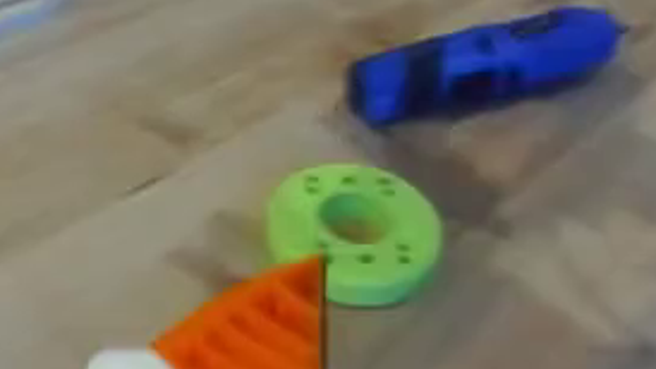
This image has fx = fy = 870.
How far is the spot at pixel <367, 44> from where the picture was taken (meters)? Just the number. 0.600
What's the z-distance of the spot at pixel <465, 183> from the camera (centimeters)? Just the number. 50.0
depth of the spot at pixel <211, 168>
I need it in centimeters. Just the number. 47.8
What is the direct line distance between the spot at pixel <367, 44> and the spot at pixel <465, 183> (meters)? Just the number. 0.147
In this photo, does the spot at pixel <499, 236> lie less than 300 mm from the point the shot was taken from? No
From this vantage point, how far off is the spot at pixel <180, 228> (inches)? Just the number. 17.3
